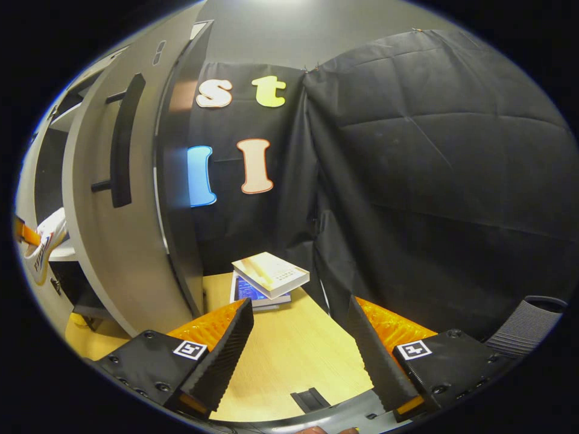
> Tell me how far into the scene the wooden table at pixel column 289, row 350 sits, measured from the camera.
388 millimeters
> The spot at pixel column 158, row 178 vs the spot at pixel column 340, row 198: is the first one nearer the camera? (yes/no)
yes
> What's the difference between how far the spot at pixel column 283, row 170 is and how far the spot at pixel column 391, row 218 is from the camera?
328 millimeters
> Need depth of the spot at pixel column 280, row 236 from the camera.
1002 millimeters
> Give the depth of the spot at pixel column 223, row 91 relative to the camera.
729 millimeters
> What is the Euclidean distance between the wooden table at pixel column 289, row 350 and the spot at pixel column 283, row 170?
872 millimeters
